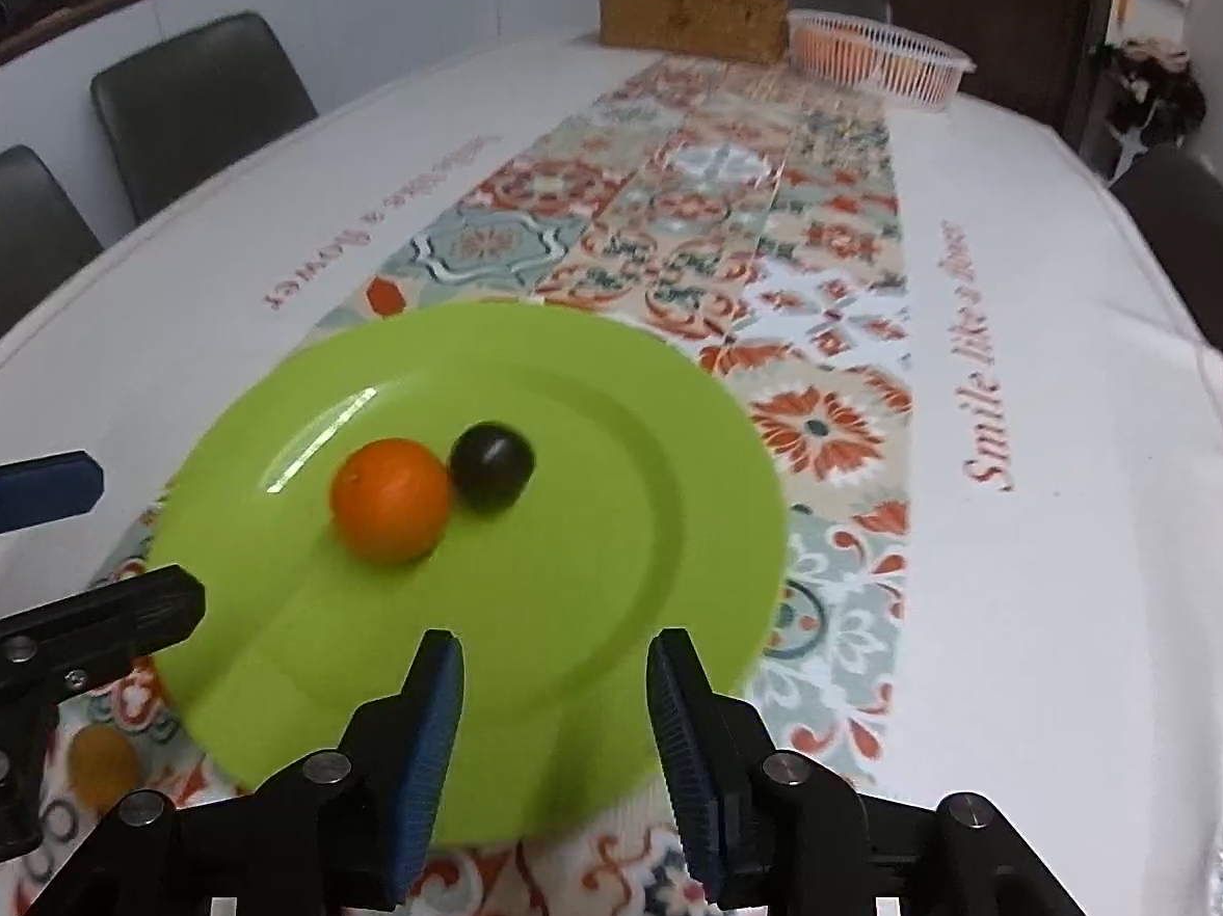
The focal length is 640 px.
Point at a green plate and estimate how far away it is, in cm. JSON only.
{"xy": [648, 381], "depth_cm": 24.3}
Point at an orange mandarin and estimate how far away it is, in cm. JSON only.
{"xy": [391, 497], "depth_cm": 19.3}
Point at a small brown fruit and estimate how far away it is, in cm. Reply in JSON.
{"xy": [102, 758], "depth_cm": 14.4}
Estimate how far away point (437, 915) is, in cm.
13.7
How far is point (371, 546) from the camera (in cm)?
19.6
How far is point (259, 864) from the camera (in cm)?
5.7
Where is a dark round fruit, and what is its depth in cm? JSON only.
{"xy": [492, 466], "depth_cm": 20.4}
